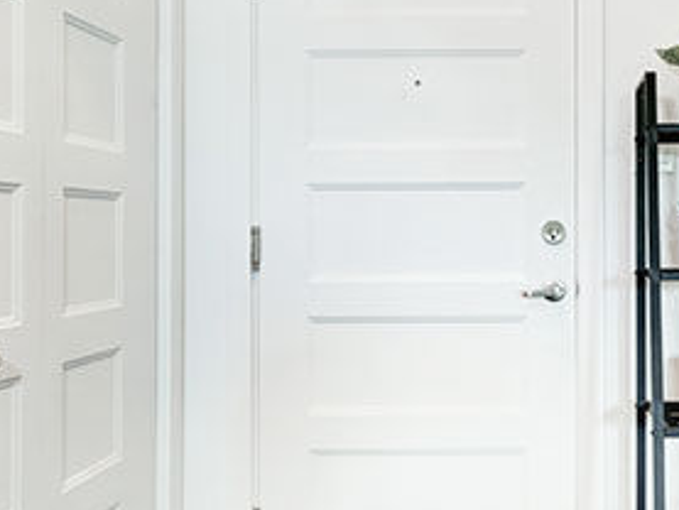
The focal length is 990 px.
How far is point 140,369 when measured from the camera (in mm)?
2142

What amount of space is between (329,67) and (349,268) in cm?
49

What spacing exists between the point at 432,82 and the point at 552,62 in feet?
0.93

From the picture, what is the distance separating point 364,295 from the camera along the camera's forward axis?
7.98 feet

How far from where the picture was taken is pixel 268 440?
7.97ft

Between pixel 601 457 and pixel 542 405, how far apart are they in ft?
0.61

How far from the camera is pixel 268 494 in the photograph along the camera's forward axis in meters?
2.43

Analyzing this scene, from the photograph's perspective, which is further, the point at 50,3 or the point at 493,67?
the point at 493,67

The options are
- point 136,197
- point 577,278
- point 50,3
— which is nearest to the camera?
point 50,3

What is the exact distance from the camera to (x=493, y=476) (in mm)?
2486

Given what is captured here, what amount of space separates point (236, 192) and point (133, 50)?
0.46 metres

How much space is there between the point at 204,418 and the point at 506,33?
1172 millimetres

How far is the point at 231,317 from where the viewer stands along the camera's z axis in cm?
240

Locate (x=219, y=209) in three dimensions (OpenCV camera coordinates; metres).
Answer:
(-0.30, -0.11, 2.39)

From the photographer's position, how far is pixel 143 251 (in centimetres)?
215

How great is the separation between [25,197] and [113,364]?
1.68 ft

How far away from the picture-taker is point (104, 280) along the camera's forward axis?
195 cm

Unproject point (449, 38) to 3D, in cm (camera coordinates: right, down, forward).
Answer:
(25, -52, 243)

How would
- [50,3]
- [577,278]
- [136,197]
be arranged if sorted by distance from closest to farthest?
[50,3]
[136,197]
[577,278]

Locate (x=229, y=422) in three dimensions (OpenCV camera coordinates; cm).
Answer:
(-28, 41, 241)

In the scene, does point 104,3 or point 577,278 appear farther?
point 577,278

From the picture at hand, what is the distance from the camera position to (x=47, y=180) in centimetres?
169

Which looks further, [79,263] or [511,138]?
[511,138]
